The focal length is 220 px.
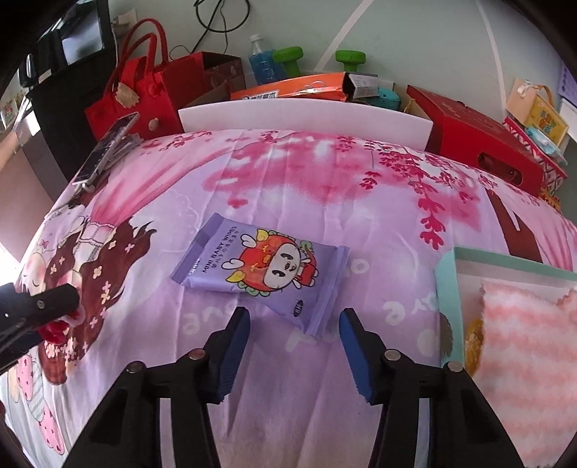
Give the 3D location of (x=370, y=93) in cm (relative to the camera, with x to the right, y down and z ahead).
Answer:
(13.5, -27.7, 29.1)

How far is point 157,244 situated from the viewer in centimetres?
15.9

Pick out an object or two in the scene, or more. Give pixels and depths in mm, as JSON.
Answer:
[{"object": "wipes pack", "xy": [260, 270], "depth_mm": 123}]

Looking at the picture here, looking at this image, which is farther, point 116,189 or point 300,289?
point 116,189

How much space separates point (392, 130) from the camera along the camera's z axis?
0.254m

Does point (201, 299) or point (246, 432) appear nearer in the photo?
point (246, 432)

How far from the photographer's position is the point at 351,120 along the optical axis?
258 mm

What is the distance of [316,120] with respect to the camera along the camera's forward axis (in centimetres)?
26.9

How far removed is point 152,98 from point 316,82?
29.2 cm

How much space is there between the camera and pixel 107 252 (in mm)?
157

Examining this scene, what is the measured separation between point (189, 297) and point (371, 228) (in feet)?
0.462

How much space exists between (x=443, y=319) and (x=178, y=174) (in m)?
0.280

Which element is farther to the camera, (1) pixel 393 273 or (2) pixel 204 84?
(2) pixel 204 84

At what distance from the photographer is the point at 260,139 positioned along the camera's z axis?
9.73 inches

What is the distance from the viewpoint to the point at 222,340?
0.285ft

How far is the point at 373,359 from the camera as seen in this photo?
2.89 inches

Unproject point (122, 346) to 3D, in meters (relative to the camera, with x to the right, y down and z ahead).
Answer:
(-0.118, 0.064, 0.110)

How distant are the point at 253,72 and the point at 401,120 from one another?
40.1 cm
